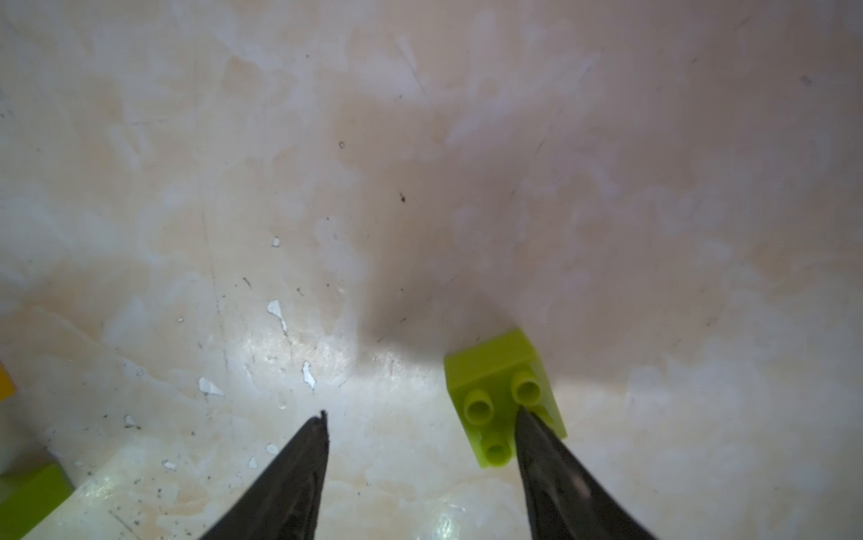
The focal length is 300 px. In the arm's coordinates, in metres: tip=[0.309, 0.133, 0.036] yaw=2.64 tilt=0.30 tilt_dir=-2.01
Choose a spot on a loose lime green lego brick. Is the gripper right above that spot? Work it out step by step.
Loose lime green lego brick: pixel (504, 397)
Where the gripper would land: (424, 386)
Error right in the picture ≈ 0.027 m
Error up in the picture ≈ 0.008 m (as if seen from straight overhead; perspective puts the point's pixel below the landing spot)
Picture right, in the arm's axes = (cos(yaw), sin(yaw)) = (cos(2.64), sin(2.64)) = (-0.877, 0.481)
Picture up, in the arm's axes = (-sin(yaw), cos(yaw)) = (-0.481, -0.877)
Move = error right × picture right + error up × picture up = 0.027 × (-0.877, 0.481) + 0.008 × (-0.481, -0.877) = (-0.028, 0.006) m
Target = tip + move = (0.309, 0.133) + (-0.028, 0.006) = (0.281, 0.139) m
Distance to move = √((-0.028)² + 0.006²) = 0.029 m
Lined up (within 0.02 m)? 0.029 ≥ 0.02, so no
